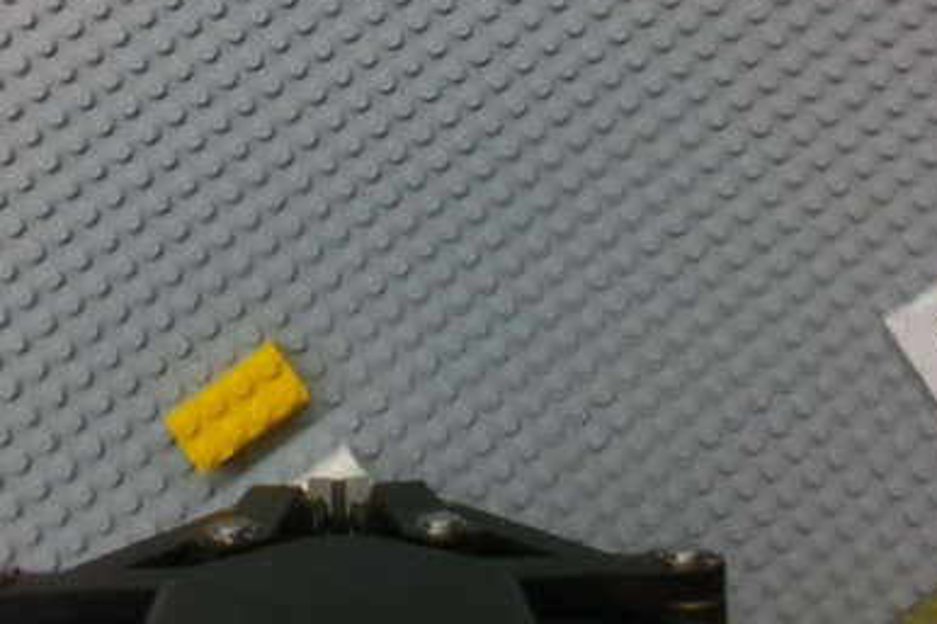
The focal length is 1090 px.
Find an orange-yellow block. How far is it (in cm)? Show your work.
Position in the image: (256, 396)
Opposite edges: (182, 449), (290, 370)
Size in pixels = sqrt((290 - 182)**2 + (449 - 370)**2) = 134 px
Actual size ~ 3.2 cm
Distance = focal length * actual size / size in pixels = 1090 * 3.2 / 134 = 26.0 cm
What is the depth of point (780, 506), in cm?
28.0
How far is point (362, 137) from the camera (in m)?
0.276
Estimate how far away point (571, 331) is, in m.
0.278
